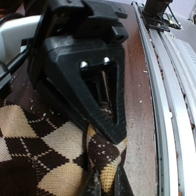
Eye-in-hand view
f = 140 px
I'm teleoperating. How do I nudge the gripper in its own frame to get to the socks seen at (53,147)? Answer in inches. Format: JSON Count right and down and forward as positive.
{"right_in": -1.8, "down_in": -0.3, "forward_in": 0.6}

